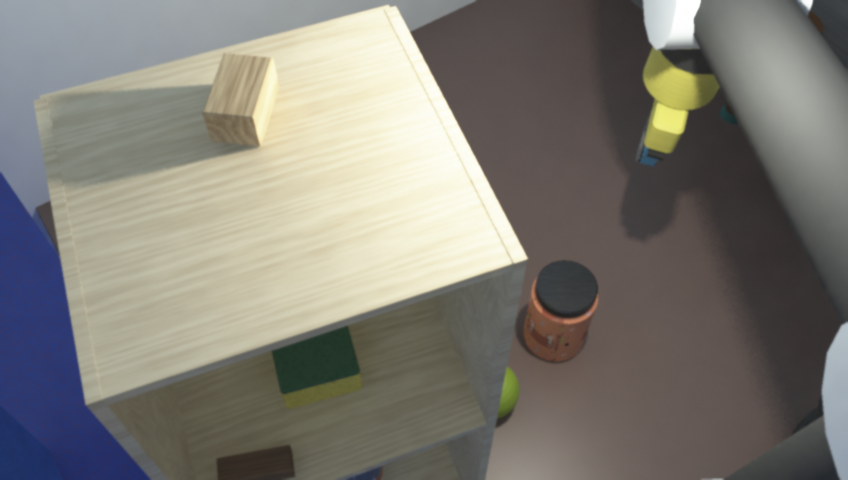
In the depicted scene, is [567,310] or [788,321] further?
[788,321]

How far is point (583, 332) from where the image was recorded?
991 millimetres

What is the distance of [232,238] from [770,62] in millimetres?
380

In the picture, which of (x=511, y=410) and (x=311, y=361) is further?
(x=511, y=410)

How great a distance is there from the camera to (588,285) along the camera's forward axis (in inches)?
37.65

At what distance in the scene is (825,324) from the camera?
1069 mm

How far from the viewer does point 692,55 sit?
758mm

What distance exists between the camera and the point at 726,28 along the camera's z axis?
640 millimetres

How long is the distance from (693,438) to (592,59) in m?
0.61

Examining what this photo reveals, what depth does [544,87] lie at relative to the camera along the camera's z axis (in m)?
1.29

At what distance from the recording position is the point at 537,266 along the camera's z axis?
1.12 m

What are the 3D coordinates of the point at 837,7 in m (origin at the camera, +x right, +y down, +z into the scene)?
(0.514, -0.289, 1.060)

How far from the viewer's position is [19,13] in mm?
949

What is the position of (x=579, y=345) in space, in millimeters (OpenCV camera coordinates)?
(186, 126, 1021)

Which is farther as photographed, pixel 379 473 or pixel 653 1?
pixel 379 473

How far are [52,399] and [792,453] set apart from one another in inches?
61.33

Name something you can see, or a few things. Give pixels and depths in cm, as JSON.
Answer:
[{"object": "block", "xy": [241, 99], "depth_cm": 53.2}]

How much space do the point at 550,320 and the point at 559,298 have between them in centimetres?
2.8
